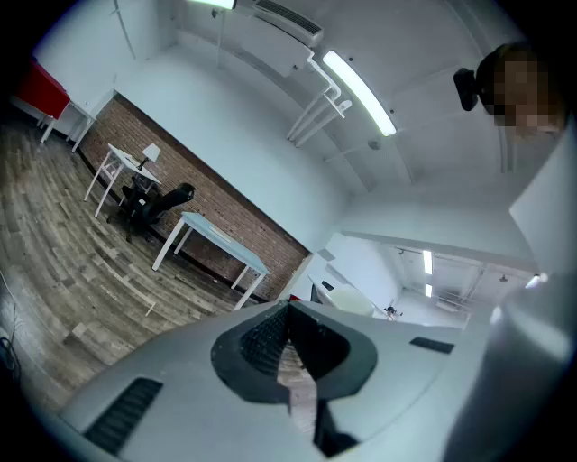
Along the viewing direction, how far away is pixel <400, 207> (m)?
1.91 m

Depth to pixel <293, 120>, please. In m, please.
2.26 m

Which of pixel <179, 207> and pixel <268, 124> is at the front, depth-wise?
pixel <179, 207>

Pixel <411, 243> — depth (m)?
1.59 m

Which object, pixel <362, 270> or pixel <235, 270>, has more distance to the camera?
pixel <362, 270>

